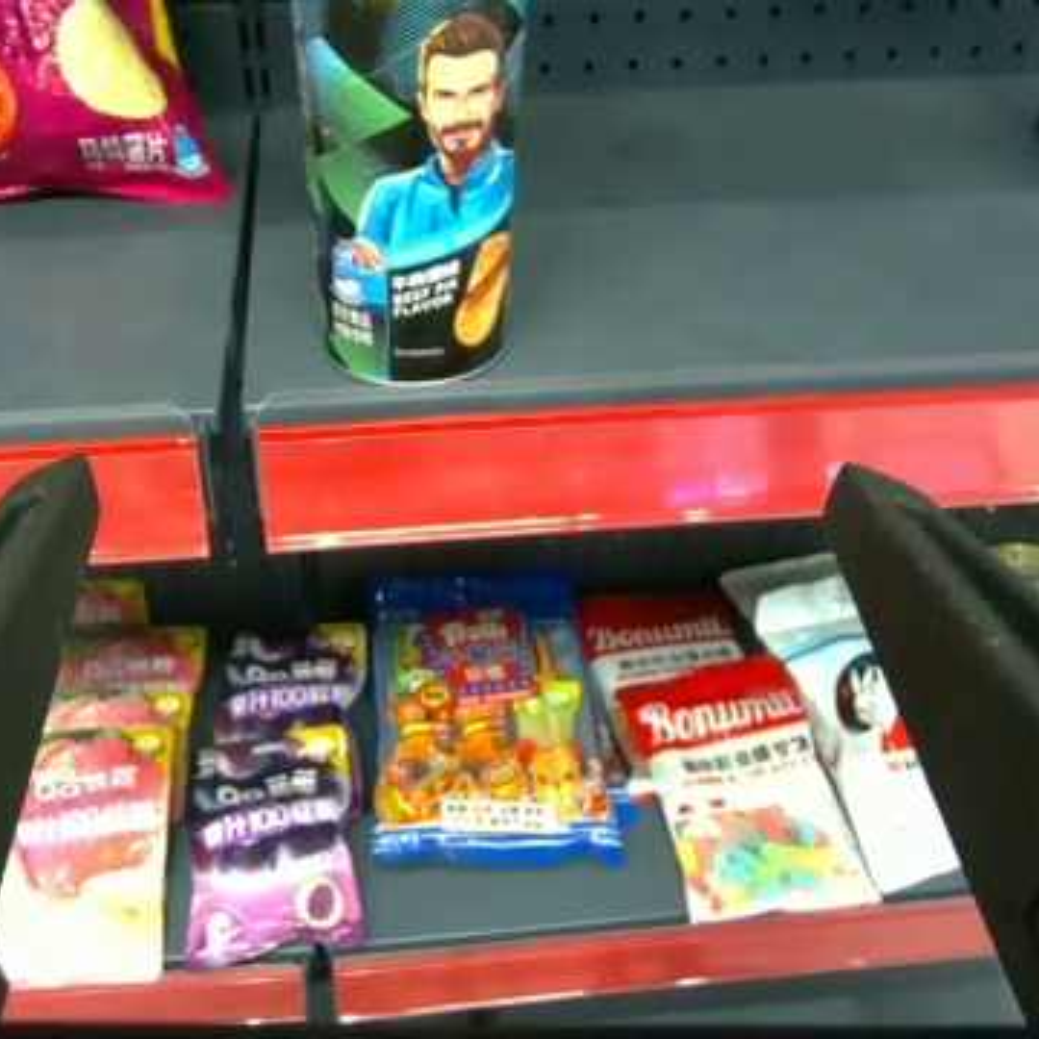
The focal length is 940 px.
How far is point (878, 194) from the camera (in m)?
0.41
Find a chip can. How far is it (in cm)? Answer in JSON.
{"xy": [408, 62], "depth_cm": 24.0}
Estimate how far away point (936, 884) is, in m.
0.61
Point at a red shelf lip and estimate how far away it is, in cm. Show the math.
Pixel: (393, 480)
Edges: (788, 396), (794, 514)
Span in the image = √((794 − 788)² + (514 − 396)²) = 118 px
Real span ≈ 3.9 cm
Distance from the camera = focal length × real span / span in the image = 940 × 3.9 / 118 = 31.1 cm
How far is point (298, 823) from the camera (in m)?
0.62
